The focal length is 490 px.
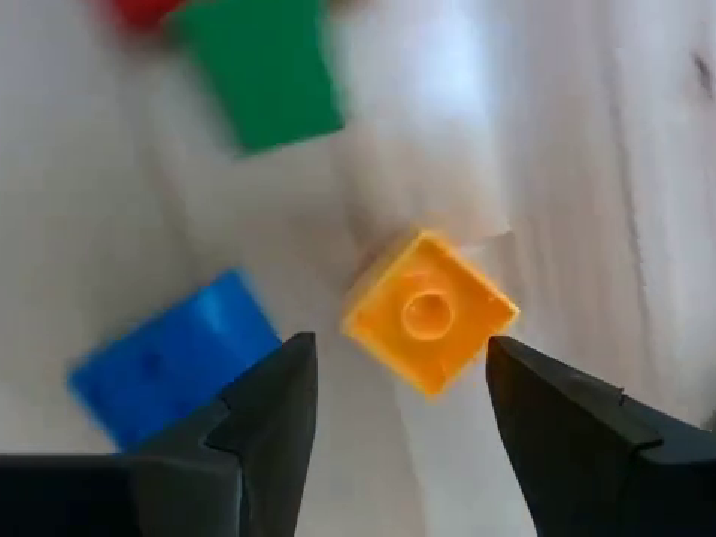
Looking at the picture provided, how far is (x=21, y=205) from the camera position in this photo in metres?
0.133

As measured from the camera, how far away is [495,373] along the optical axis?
0.098 metres

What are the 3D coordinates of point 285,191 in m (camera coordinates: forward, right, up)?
(0.133, -0.020, 0.021)

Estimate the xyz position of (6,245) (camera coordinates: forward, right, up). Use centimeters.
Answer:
(13.5, -9.8, 0.6)

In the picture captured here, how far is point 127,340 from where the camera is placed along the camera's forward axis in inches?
4.83

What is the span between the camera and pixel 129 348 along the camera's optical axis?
123mm

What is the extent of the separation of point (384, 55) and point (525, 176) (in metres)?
0.050

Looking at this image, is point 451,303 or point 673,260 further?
point 673,260

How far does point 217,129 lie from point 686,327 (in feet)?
0.487

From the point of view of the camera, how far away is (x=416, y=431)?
0.494ft

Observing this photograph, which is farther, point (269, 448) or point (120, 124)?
point (120, 124)

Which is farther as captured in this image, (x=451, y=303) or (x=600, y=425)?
(x=451, y=303)

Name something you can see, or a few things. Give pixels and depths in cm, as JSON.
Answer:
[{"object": "small yellow one-stud block", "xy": [428, 311], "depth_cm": 12.0}, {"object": "green block", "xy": [267, 75], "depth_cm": 11.3}, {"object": "blue block", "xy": [167, 372], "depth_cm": 12.2}]

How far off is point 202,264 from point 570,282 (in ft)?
0.348

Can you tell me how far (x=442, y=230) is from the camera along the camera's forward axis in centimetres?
13.6

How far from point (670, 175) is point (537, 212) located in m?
0.039

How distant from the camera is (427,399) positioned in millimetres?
149

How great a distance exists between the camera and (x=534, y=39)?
4.94 inches
